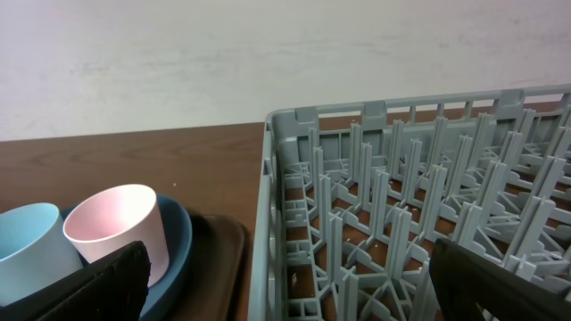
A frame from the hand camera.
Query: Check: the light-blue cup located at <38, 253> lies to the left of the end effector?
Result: Yes
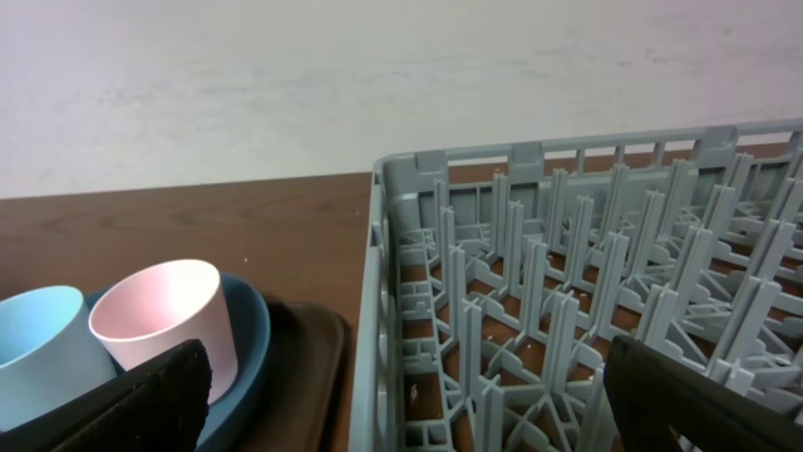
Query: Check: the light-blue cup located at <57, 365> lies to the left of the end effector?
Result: Yes
